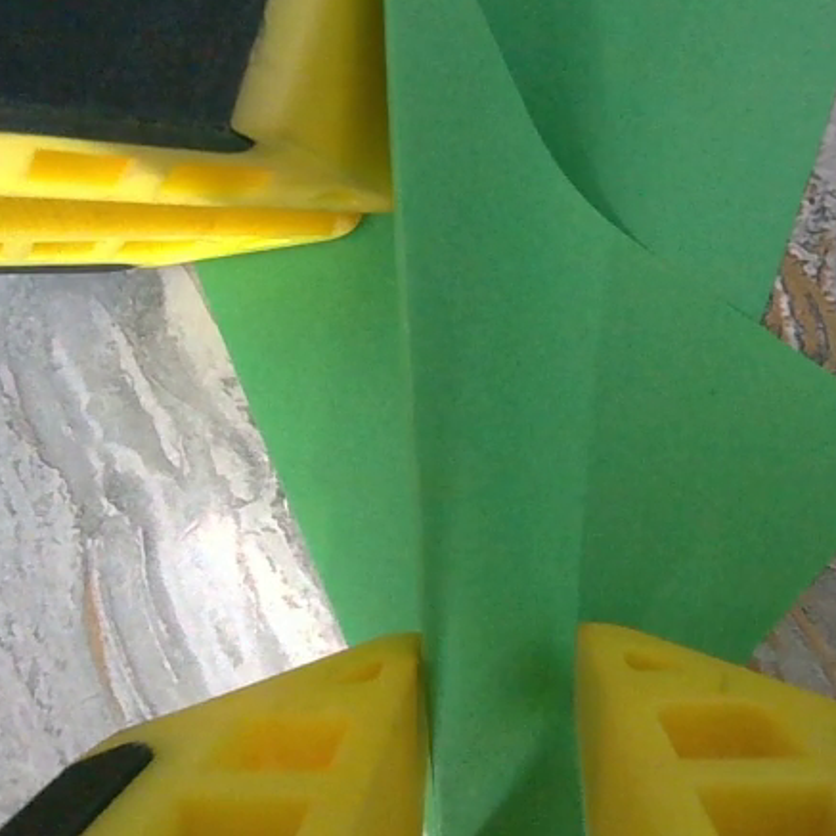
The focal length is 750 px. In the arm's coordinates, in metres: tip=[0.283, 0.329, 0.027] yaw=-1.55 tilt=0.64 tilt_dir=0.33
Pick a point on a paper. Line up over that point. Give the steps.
Paper: at (647, 458)
Spot straight below the gripper: (508, 661)
Error right in the picture ~ 0.019 m
Error up in the picture ~ 0.025 m
Picture right, in the arm's axes = (cos(yaw), sin(yaw)) = (cos(-1.55), sin(-1.55)) = (0.021, -1.000)
Picture up, in the arm's axes = (-sin(yaw), cos(yaw)) = (1.000, 0.021)
Move = error right * picture right + error up * picture up = 0.019 * (0.021, -1.000) + 0.025 * (1.000, 0.021) = (0.025, -0.018) m
Target = tip + move = (0.283, 0.329) + (0.025, -0.018) = (0.308, 0.311) m
Length of the move = sqrt(0.025**2 + (-0.018)**2) = 0.031 m
Already lined up (within 0.02 m)? 0.031 >= 0.02, so no
